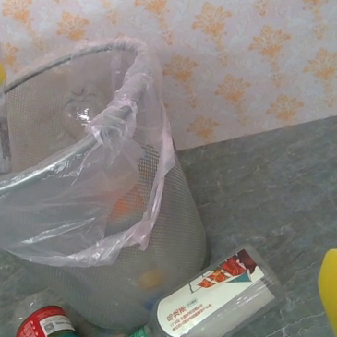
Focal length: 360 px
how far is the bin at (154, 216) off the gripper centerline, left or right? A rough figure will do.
Right: 13 mm

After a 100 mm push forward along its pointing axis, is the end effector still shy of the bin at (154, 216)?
Yes

